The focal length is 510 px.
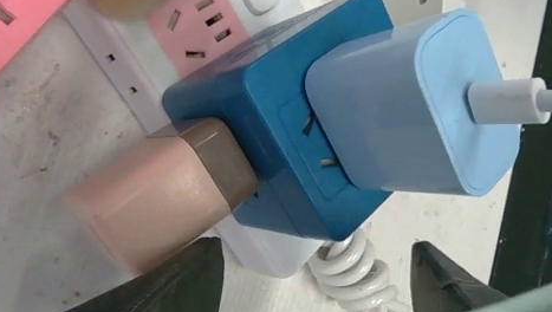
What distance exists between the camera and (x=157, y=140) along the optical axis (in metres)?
0.15

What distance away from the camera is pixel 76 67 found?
0.20 metres

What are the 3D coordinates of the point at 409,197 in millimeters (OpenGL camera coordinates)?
(79, -25, -296)

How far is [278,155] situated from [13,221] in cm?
10.3

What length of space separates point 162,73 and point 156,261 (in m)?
0.07

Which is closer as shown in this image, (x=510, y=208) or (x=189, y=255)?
(x=189, y=255)

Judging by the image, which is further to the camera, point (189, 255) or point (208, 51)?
point (208, 51)

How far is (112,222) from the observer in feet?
0.43

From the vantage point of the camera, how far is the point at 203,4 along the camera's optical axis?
195mm

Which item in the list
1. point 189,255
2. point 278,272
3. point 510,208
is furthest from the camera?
point 510,208

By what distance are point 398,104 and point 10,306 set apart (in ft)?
0.49

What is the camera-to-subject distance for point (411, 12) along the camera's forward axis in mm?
272

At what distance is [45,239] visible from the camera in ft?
0.62

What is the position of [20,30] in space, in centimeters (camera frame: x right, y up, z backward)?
(-5.3, 2.6, -11.4)

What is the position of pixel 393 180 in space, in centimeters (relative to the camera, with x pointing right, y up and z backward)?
(3.1, -0.6, -13.4)

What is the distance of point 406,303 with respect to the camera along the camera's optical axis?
0.956 ft

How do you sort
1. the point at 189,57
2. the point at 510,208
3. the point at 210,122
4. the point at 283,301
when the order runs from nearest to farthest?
the point at 210,122 → the point at 189,57 → the point at 283,301 → the point at 510,208

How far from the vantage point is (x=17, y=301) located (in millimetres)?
184

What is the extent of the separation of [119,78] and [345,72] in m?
0.10

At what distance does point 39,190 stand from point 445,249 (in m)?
0.23

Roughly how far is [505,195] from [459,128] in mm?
271

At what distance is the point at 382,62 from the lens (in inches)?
4.59

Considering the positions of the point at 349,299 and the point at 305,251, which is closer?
the point at 305,251
